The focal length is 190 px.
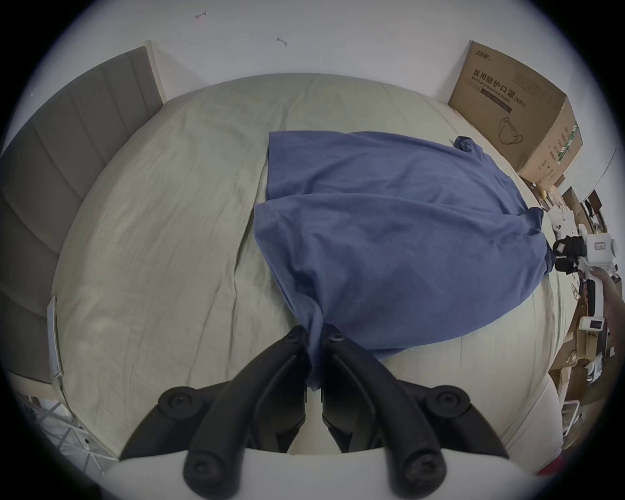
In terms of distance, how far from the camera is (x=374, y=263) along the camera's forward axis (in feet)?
0.512

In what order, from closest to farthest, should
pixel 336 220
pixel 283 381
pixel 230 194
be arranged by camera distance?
pixel 283 381 < pixel 336 220 < pixel 230 194

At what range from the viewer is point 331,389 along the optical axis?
76 mm

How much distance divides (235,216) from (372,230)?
144 millimetres

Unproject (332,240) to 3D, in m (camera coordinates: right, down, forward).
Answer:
(0.018, -0.009, 0.163)

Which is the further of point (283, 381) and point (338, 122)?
point (338, 122)

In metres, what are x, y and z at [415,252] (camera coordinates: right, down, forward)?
(0.104, 0.001, 0.169)

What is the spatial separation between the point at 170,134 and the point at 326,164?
0.394 m

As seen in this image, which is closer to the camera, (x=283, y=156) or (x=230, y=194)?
(x=230, y=194)

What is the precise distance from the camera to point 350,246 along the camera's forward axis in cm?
16.2

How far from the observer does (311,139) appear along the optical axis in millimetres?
248

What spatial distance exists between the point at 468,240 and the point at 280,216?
227 millimetres

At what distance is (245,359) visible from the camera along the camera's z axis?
12.7cm

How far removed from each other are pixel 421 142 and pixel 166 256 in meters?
0.430

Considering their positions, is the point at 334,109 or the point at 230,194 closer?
the point at 230,194

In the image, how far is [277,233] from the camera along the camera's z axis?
168 millimetres

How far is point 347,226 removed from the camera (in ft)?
0.575

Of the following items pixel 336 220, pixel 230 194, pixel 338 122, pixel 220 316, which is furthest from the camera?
pixel 338 122

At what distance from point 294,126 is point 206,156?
0.160m

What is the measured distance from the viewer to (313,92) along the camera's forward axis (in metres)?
0.393

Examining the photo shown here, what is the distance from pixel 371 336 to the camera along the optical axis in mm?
135

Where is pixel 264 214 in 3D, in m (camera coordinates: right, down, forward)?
(-0.048, -0.036, 0.178)

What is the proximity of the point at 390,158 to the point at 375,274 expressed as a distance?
0.191 metres
